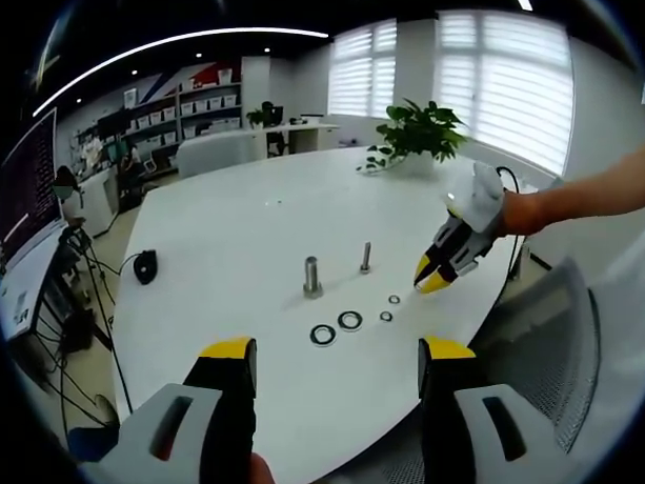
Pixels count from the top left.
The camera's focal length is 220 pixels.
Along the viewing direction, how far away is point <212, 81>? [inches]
127.2
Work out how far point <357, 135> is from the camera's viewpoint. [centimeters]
338.5
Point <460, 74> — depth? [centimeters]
168.1
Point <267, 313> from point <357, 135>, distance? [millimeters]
3658
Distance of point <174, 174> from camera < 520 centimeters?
Yes.
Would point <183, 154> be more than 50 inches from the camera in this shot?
No.
